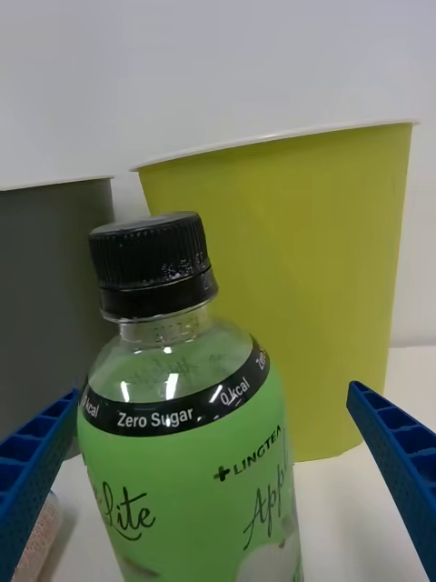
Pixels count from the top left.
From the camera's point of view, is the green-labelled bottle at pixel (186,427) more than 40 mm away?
yes

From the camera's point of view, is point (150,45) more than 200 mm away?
yes

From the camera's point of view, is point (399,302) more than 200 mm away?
yes

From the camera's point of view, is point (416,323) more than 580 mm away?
no

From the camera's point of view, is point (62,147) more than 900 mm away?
no

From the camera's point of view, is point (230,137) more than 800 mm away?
no

